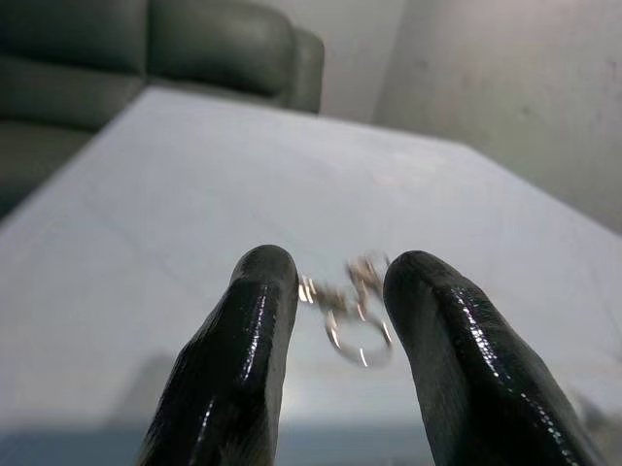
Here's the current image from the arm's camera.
For this image, determine the depth of the keys at 348,306.
A. 27 cm
B. 47 cm
A.
I'm trying to tell which is farther from the camera, pixel 251,198 or pixel 576,252.
A. pixel 251,198
B. pixel 576,252
B.
What distance is there between pixel 149,303 and the keys at 348,306?
A. 24 cm
B. 13 cm
C. 45 cm
B.
Is it pixel 145,257 or pixel 149,303 that's closer to the camera?
A. pixel 145,257
B. pixel 149,303
B.
Compute the norm of the vector from pixel 145,257 to pixel 83,418.
A. 13 cm
B. 9 cm
C. 18 cm
A.
Assess if pixel 604,42 is at a larger distance from the camera than pixel 83,418.
A. Yes
B. No
A.
I'd like the distance from the camera to pixel 364,147.
A. 76 cm
B. 50 cm
A.
